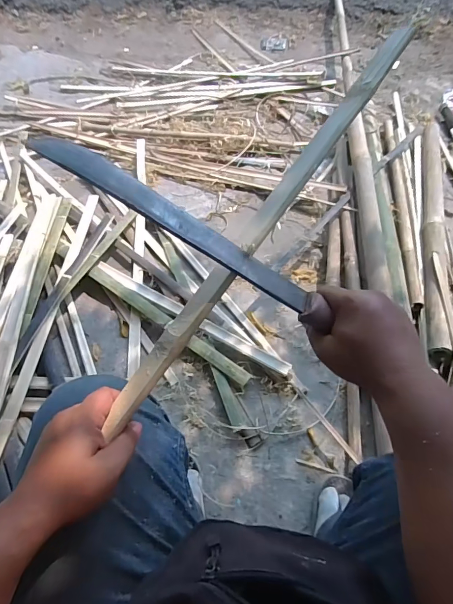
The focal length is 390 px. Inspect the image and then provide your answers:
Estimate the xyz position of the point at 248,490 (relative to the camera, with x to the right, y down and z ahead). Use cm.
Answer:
(4.4, 37.0, 77.1)

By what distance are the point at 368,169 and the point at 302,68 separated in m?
0.913

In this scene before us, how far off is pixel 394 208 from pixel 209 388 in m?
0.781

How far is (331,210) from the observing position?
3.701 feet

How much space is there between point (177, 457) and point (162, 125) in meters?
1.314

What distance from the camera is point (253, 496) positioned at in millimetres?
765

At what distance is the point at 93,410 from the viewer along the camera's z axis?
0.369m

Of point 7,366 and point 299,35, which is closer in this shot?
point 7,366

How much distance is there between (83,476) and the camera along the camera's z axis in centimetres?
33.6

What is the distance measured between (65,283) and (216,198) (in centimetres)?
53.1

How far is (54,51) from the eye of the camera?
6.385ft

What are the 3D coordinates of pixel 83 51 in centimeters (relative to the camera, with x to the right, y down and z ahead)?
(-70.6, -124.1, 194.9)

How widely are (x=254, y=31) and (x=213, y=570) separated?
7.671 feet

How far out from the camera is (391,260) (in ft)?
3.331

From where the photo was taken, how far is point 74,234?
3.663 feet

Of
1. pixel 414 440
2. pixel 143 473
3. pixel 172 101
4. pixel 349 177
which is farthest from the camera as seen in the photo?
pixel 172 101

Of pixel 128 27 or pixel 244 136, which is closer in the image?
pixel 244 136

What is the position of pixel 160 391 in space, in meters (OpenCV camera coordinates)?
(-0.146, 0.197, 0.868)

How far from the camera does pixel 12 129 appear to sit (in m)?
1.487

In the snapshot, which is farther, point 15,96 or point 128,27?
point 128,27

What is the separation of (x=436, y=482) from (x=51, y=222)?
3.670 ft

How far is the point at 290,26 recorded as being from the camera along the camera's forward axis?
2.035 meters

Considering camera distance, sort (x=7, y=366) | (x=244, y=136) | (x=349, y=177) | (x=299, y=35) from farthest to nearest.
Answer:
1. (x=299, y=35)
2. (x=244, y=136)
3. (x=349, y=177)
4. (x=7, y=366)
